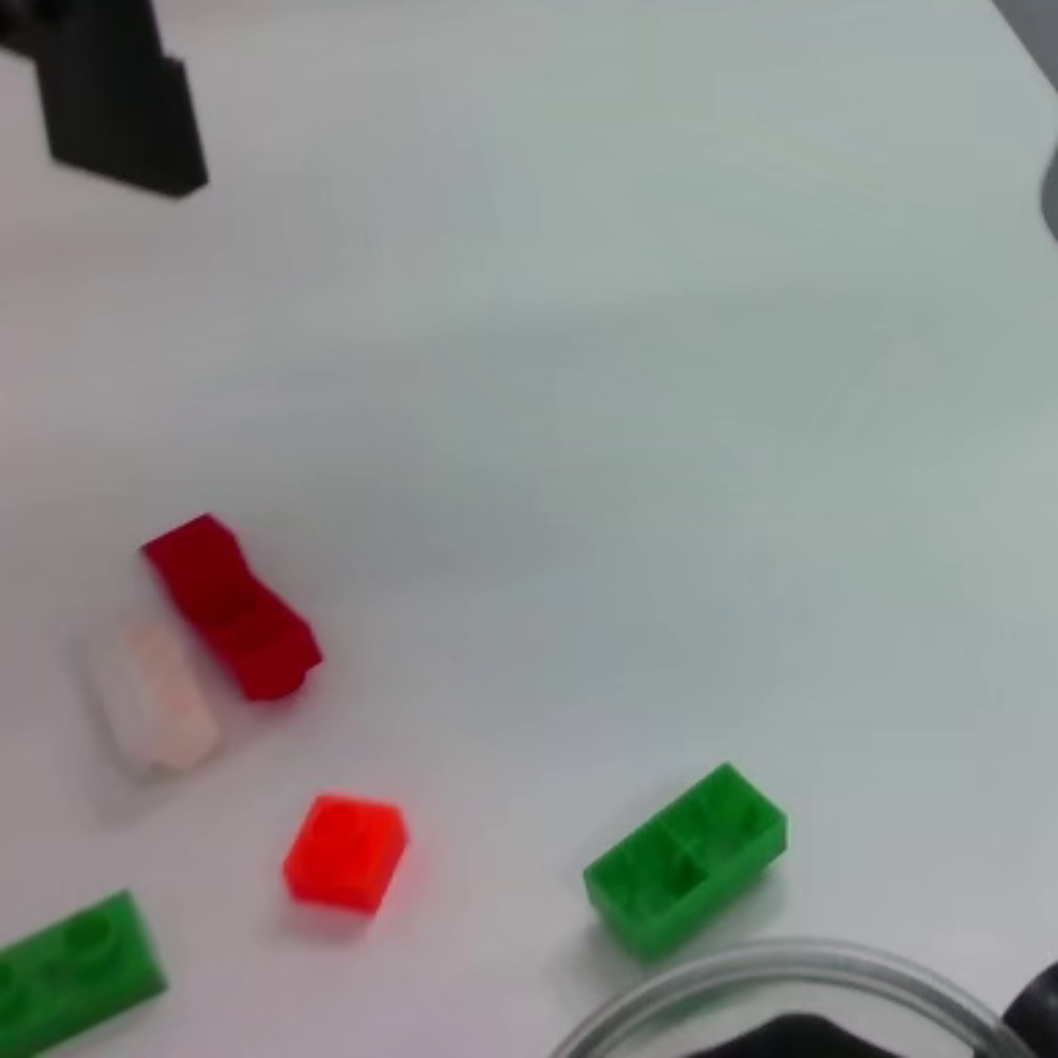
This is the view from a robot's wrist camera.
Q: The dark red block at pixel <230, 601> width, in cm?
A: 1.6 centimeters
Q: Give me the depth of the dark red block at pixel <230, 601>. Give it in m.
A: 0.331 meters
